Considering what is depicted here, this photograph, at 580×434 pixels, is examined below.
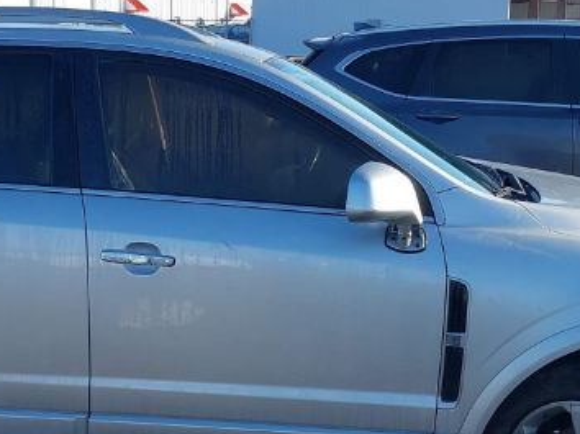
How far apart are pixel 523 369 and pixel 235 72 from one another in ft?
4.72

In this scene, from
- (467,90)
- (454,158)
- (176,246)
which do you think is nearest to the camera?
(176,246)

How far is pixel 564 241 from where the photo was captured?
365 cm

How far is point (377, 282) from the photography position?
3.55 metres

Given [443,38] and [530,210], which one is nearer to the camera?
[530,210]

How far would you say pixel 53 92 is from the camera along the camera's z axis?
12.3 ft

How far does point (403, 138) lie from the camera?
3.98 metres

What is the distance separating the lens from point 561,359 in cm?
368

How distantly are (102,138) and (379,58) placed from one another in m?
4.27

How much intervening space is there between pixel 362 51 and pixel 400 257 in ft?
14.3

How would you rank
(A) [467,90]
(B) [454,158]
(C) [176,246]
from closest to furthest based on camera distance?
(C) [176,246], (B) [454,158], (A) [467,90]

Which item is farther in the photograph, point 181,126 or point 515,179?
point 515,179

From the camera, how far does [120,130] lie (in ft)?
12.2

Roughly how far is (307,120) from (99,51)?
805 mm

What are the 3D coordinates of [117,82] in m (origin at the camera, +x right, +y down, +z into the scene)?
(-0.63, -0.49, 3.78)

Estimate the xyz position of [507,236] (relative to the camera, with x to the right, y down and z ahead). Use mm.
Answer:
(734, 68, 3641)

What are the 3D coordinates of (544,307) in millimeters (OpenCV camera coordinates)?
(846, 303, 3580)

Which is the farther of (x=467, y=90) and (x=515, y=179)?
(x=467, y=90)

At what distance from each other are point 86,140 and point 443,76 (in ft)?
14.2

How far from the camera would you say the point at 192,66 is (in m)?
3.80

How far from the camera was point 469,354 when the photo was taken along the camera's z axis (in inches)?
142

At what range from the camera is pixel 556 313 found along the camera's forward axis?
3.58 m

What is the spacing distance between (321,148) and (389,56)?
4110mm
